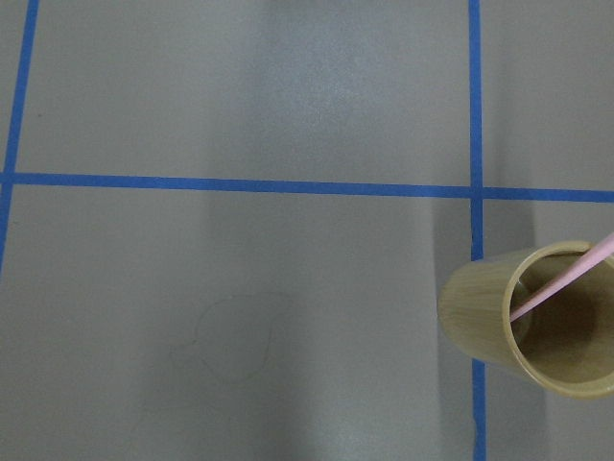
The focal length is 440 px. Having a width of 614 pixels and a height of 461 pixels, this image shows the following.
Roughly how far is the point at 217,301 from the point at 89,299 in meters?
0.10

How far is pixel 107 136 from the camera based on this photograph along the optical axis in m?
0.38

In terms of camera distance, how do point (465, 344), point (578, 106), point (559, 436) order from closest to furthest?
point (465, 344)
point (559, 436)
point (578, 106)

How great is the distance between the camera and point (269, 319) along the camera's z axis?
1.186 ft

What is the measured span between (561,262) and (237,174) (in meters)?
0.25

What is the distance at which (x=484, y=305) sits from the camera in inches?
10.39

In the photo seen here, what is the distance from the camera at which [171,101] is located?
1.267ft

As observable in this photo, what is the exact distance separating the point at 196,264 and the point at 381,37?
254 mm

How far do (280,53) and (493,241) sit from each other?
0.24m

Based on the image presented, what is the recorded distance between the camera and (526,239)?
0.37 metres

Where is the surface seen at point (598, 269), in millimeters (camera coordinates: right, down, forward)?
(167, 23, 255)

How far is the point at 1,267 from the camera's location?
0.37 m

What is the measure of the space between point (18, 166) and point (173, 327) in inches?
7.63

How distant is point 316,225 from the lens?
0.37m

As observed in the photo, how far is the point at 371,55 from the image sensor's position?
0.39m

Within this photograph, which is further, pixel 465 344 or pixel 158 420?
pixel 158 420

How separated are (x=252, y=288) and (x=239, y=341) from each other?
0.04 m

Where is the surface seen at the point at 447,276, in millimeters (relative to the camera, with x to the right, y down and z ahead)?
(114, 39, 364)

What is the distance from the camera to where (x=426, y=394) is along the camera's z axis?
35.2cm

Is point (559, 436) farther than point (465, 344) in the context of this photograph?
Yes

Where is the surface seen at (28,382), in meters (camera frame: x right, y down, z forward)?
(-0.226, 0.124, 0.357)

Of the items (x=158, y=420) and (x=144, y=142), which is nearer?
(x=158, y=420)

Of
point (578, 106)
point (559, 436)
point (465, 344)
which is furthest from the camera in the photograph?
point (578, 106)
